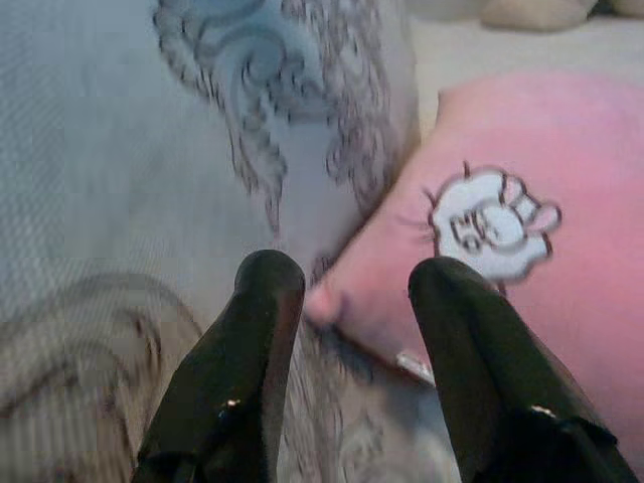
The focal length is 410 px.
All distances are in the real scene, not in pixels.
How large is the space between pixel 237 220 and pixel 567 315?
0.175 meters

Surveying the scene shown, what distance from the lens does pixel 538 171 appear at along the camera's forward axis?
261mm

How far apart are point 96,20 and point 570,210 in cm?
25.1

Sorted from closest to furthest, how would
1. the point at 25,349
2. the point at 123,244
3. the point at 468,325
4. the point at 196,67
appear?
the point at 468,325 → the point at 25,349 → the point at 123,244 → the point at 196,67

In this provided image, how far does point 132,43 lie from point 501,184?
0.216 meters

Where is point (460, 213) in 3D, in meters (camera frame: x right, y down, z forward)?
(0.083, -0.018, 0.252)

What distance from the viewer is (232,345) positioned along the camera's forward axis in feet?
0.216

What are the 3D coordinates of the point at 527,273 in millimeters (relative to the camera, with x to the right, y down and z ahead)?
(111, 16, 225)

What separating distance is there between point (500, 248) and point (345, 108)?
0.466ft

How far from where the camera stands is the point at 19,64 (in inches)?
4.25

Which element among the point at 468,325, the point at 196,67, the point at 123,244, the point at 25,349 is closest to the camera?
the point at 468,325

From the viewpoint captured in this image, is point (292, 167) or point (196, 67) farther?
point (292, 167)

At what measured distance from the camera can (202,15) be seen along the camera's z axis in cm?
17.8

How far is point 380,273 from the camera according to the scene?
234 mm

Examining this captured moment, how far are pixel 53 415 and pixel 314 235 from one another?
17.8 cm

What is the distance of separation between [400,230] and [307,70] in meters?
0.110

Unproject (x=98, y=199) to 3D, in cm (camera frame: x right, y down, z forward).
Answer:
(-6.8, -1.3, 12.2)

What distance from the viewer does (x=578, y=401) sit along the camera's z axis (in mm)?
60

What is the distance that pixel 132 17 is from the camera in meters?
0.143

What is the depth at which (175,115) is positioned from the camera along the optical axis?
158 millimetres

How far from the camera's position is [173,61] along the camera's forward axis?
160 millimetres

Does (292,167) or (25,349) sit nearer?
(25,349)

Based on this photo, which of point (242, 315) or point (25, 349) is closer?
point (242, 315)
